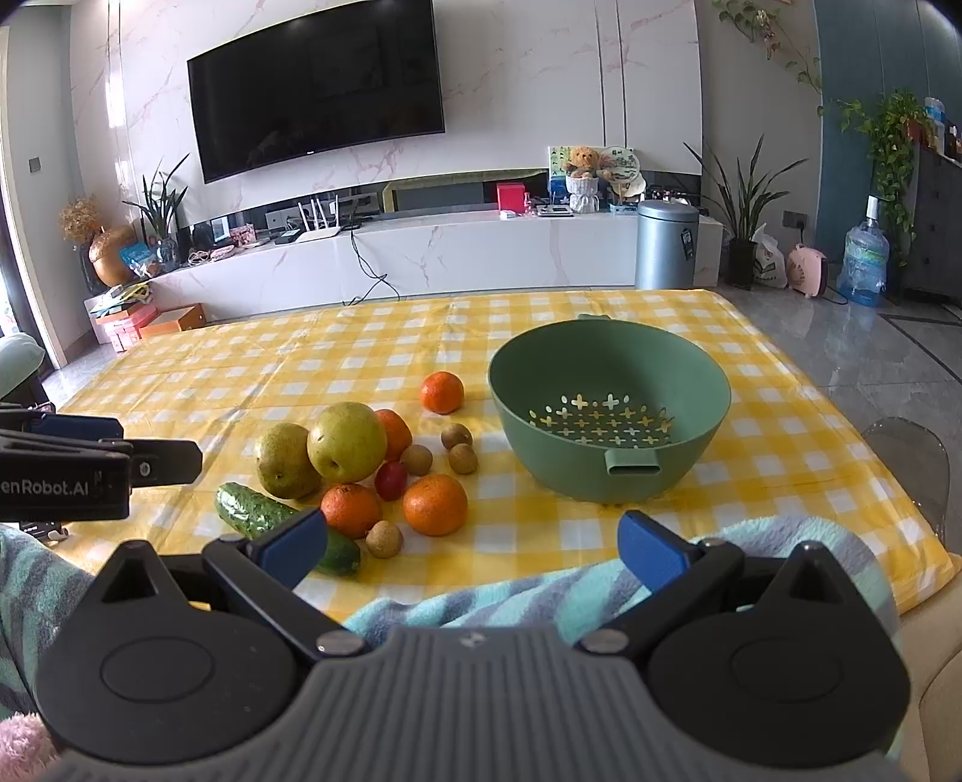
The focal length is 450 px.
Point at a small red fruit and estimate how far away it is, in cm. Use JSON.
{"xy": [392, 476], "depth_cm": 35.5}
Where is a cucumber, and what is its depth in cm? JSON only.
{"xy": [245, 509], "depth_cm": 31.3}
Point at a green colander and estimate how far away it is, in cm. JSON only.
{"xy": [609, 408], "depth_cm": 43.9}
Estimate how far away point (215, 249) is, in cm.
206.0
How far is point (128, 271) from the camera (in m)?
1.891
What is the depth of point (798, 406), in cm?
41.1
